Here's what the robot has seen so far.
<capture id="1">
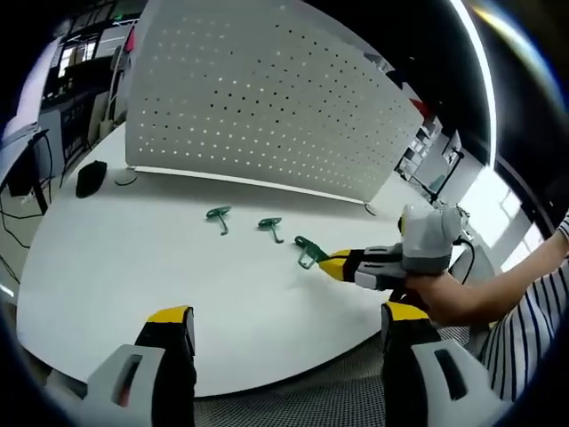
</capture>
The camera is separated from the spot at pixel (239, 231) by 30.0 cm.
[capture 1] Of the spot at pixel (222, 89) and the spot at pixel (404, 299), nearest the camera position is the spot at pixel (404, 299).
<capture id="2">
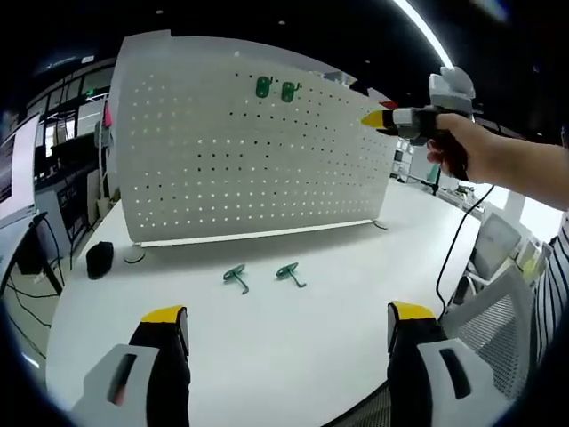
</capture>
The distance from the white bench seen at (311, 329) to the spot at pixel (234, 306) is 11.3 cm.
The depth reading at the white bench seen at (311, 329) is 22.3 cm.
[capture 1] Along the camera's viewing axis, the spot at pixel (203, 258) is 23.6 cm out.
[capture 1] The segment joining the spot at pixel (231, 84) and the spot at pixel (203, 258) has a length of 28.6 cm.
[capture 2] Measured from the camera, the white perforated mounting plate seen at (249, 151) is 33.4 cm away.
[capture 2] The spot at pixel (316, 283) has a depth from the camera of 31.1 cm.
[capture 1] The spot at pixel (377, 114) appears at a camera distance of 37.1 cm.
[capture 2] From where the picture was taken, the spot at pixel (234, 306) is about 24.3 cm away.
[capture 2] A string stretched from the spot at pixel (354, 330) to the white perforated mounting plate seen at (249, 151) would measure 34.8 cm.
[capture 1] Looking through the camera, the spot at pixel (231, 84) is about 25.4 cm away.
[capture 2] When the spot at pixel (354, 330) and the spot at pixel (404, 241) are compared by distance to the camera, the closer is the spot at pixel (354, 330).
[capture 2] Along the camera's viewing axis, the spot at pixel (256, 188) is 37.4 cm out.
